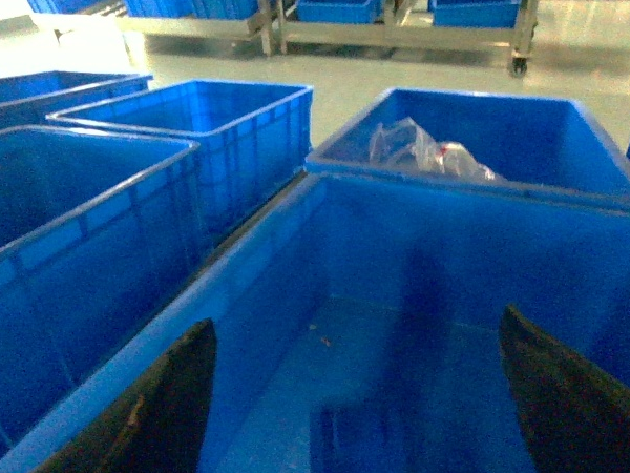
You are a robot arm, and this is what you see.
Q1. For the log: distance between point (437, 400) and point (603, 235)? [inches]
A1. approx 8.2 in

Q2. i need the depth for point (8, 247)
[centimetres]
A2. The camera is 31.6 cm from point (8, 247).

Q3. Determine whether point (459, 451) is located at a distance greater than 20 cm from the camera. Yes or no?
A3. yes

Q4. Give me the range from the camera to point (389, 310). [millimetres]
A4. Estimated at 482 mm.

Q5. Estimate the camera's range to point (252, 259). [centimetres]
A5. 32.2 cm or so.

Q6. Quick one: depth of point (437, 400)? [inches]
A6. Point (437, 400) sits about 14.9 in away.

